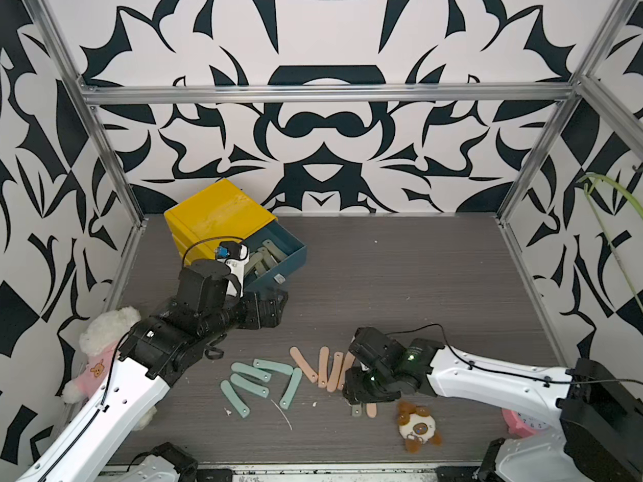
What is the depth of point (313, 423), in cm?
84.1
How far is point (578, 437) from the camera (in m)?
0.43
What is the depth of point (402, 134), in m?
1.06
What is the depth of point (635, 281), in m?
0.76
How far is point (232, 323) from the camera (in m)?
0.60
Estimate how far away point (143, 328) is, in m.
0.50
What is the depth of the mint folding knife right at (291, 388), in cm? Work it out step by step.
Endpoints: (282, 408), (300, 368)
Real size: about 9.7 cm
Size in the image = sqrt((300 - 282)^2 + (408 - 368)^2) = 44 px
Focal length: about 390 px
Depth = focal length * real size / size in the image = 390 * 9.7 / 44 = 86.0 cm
